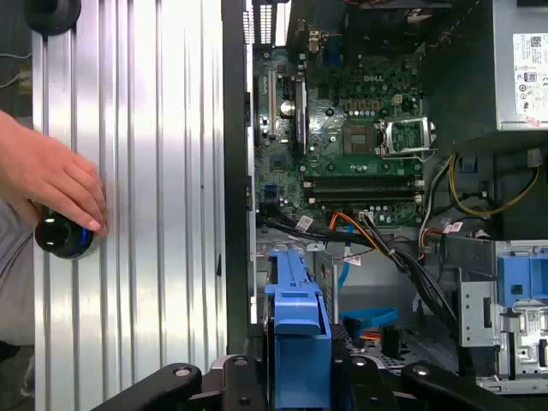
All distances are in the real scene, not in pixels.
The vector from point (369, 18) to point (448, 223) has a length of 0.283 m.
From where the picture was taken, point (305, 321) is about 0.127 m away.
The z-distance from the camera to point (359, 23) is 0.387 m.
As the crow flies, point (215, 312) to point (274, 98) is 0.300 m.
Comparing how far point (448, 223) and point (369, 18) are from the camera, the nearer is point (369, 18).
